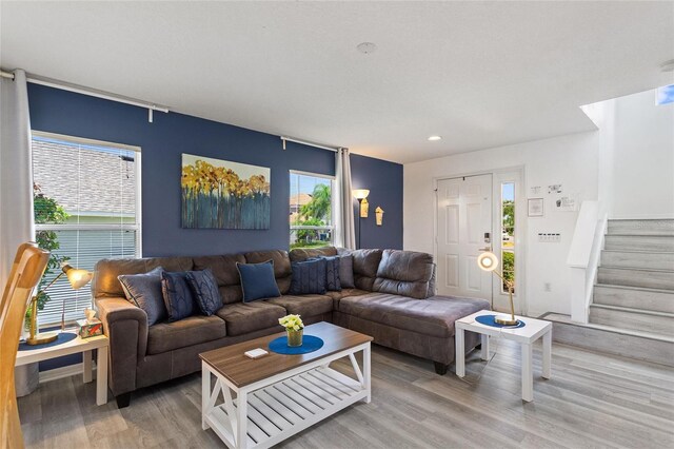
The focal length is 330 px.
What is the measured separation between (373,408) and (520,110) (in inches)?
123

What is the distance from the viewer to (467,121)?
3.73m

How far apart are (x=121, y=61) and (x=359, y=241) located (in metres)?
3.78

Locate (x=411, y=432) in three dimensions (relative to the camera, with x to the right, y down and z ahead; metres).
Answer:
(0.45, 1.26, 2.01)

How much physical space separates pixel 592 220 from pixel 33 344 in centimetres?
531

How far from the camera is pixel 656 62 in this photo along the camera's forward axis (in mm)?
2406

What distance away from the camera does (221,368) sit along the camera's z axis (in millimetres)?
1927

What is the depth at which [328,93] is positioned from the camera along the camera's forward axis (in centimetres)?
294

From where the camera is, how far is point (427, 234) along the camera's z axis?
5.78 m

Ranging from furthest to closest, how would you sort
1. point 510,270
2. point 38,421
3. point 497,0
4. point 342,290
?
point 510,270
point 342,290
point 38,421
point 497,0

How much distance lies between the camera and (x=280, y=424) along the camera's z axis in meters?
2.00

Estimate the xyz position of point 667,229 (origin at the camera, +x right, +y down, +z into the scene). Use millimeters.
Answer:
(4091, 59, 4109)

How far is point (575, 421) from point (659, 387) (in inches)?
41.9

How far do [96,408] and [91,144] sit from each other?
2.18 metres

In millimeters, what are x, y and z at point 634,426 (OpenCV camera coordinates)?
(1852, 1255, 2064)

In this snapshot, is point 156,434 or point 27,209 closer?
point 156,434

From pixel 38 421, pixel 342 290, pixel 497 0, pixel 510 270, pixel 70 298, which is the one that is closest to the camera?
pixel 497 0

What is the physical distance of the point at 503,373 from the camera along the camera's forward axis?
2807 millimetres

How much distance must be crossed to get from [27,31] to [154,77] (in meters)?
0.76

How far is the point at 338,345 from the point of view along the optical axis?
231 cm

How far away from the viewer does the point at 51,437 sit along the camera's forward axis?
197 centimetres

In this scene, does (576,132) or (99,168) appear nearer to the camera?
(99,168)

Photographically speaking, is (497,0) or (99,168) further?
(99,168)
